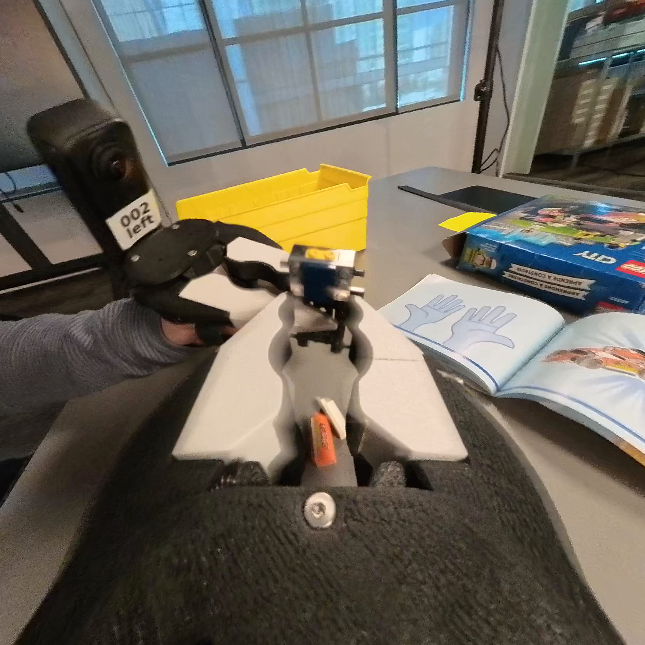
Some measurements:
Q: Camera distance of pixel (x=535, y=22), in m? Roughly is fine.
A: 2.18m
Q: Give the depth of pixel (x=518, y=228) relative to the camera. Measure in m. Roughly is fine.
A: 0.29m
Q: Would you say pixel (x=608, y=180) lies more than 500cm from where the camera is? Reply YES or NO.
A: NO
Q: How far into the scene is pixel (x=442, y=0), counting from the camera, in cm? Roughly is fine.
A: 236cm
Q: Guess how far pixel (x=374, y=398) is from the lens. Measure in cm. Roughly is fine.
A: 8cm
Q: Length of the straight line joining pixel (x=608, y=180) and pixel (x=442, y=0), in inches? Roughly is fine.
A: 84in
